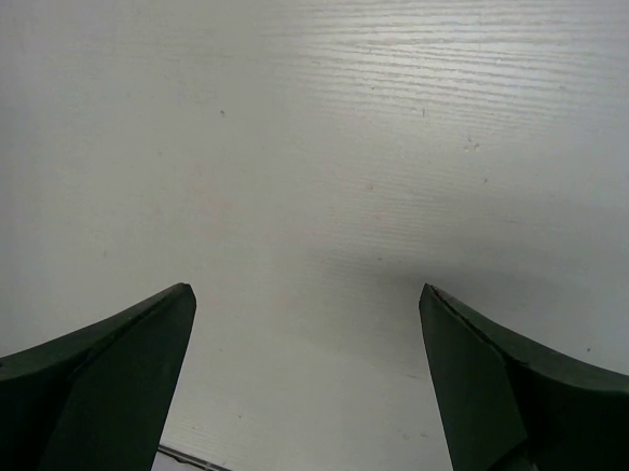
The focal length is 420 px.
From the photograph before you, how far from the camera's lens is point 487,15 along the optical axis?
0.251 meters

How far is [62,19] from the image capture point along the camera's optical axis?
1.173 feet

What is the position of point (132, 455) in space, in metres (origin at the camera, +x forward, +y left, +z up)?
(0.102, 0.045, -0.054)

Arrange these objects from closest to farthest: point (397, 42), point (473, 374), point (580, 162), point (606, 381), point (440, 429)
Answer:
point (606, 381) < point (473, 374) < point (580, 162) < point (397, 42) < point (440, 429)

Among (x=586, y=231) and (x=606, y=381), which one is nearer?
(x=606, y=381)

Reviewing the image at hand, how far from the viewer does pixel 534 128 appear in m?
0.256

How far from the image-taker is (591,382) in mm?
67

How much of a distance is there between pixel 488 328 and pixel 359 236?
211mm

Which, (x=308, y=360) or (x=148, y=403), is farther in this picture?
(x=308, y=360)

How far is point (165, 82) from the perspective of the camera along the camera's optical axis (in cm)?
33.7

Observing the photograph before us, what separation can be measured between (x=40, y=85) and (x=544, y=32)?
40.3 cm

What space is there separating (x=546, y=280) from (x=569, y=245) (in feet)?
0.089

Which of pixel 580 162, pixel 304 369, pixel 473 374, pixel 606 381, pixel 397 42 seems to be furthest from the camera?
pixel 304 369

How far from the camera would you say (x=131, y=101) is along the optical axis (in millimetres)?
352

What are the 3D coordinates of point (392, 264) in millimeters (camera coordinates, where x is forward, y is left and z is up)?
(307, -57, -21)

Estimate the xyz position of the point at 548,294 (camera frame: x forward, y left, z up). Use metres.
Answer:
(0.274, -0.155, -0.039)

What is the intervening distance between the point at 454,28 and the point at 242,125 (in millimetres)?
161

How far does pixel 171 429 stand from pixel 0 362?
40.1 centimetres

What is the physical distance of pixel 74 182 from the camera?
395mm

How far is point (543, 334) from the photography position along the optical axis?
0.920ft

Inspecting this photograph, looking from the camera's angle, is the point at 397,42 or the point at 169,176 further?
the point at 169,176

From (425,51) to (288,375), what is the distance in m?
0.272

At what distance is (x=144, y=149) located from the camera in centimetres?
36.0
